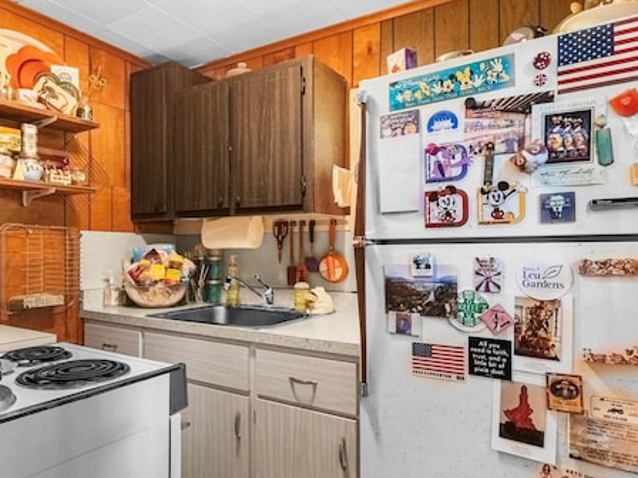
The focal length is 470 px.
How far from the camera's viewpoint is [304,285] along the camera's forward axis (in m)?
2.24

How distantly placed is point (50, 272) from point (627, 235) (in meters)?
2.29

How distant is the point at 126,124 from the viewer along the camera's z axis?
8.55ft

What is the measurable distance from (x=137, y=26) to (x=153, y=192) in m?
0.83

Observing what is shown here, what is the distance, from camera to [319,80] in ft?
7.10

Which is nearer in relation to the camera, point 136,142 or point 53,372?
point 53,372

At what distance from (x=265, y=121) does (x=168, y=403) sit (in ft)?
4.82

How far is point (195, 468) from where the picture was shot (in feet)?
6.09

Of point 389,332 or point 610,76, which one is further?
point 389,332

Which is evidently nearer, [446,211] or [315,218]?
[446,211]

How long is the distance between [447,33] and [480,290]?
145 centimetres

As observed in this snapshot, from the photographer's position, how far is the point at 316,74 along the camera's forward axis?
214 cm

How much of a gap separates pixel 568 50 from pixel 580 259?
47cm

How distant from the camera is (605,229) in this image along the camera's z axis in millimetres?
1058

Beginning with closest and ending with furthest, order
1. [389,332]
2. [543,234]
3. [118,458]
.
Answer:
[118,458] < [543,234] < [389,332]

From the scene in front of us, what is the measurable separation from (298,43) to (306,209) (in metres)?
0.97

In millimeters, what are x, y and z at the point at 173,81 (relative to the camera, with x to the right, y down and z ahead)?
(-779, -836, 2481)

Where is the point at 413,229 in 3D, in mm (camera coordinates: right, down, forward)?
(251, -24, 1287)

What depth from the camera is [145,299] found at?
228 centimetres

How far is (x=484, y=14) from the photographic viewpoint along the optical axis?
2099 millimetres

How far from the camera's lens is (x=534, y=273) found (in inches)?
44.4

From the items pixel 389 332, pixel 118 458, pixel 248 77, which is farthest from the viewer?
pixel 248 77

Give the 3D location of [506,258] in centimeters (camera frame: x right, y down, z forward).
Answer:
(45, 5, 116)
